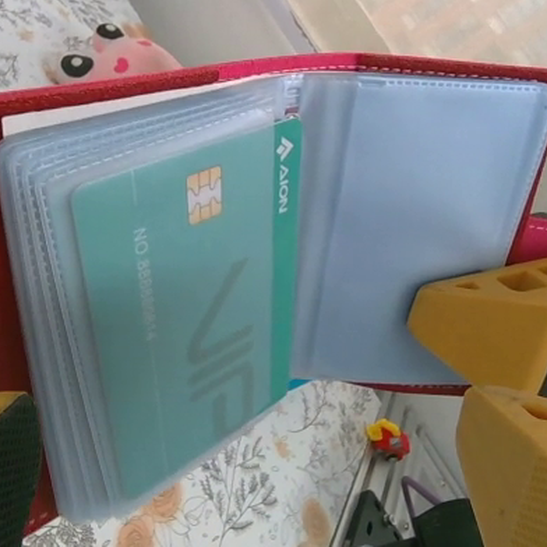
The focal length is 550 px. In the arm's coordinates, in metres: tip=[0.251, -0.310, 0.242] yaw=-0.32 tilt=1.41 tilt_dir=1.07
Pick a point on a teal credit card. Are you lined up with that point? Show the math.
Teal credit card: at (193, 310)
Going straight down, the gripper lands at: (90, 494)
Offset right in the picture ≈ -0.003 m
Offset up in the picture ≈ 0.028 m
Picture right, in the arm's axes = (cos(yaw), sin(yaw)) = (cos(-0.32), sin(-0.32)) = (0.949, -0.315)
Picture up, in the arm's axes = (-sin(yaw), cos(yaw)) = (0.315, 0.949)
Move = offset right * picture right + offset up * picture up = -0.003 * (0.949, -0.315) + 0.028 * (0.315, 0.949) = (0.006, 0.028) m
Goal = tip + move = (0.251, -0.310) + (0.006, 0.028) = (0.257, -0.282) m
Distance to move = sqrt(0.006^2 + 0.028^2) = 0.029 m
Lined up (within 0.02 m)? 0.029 >= 0.02, so no
